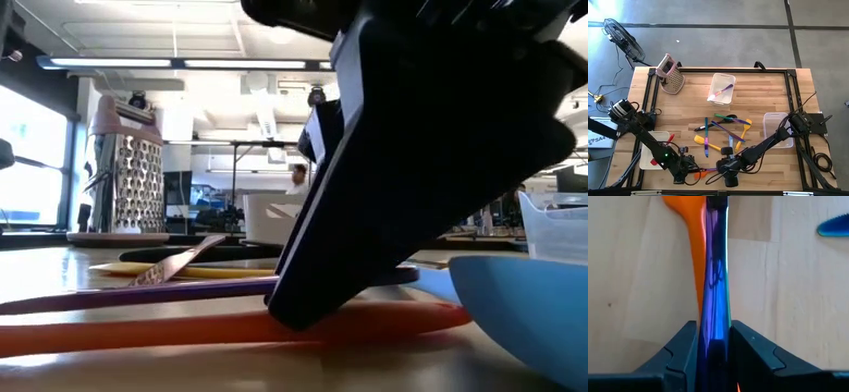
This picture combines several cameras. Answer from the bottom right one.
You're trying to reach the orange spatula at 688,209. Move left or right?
It's left for the orange spatula at 688,209.
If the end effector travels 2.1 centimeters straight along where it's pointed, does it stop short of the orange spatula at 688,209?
yes
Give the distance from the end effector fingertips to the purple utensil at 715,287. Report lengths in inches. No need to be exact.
I'd put it at 1 inch.
